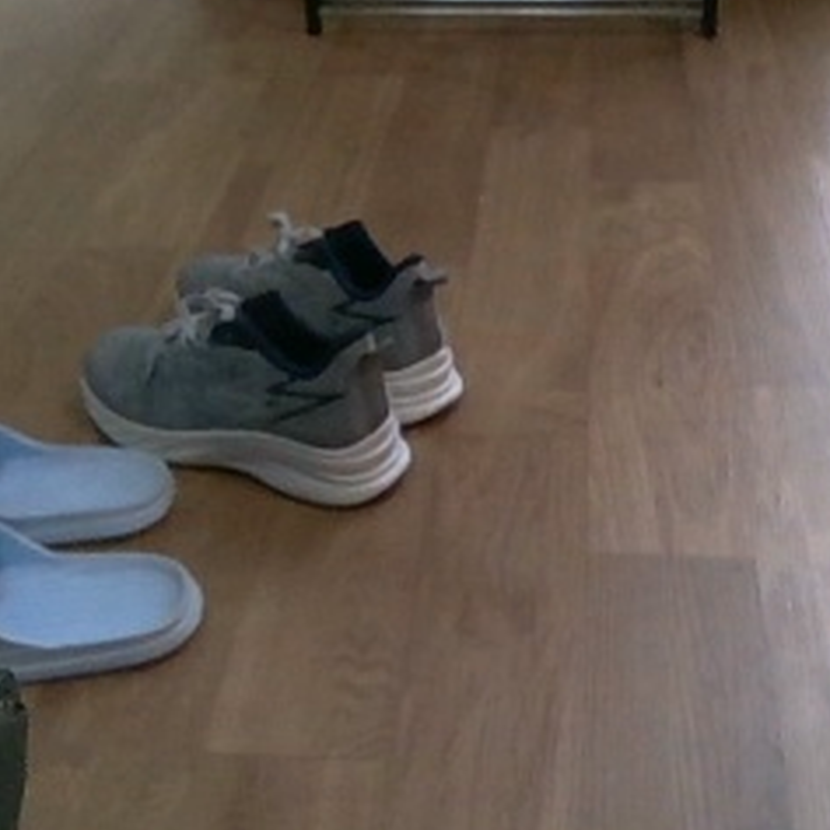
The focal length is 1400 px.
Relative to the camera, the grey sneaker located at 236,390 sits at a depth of 0.95 m.
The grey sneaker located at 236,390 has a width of 0.12 m.
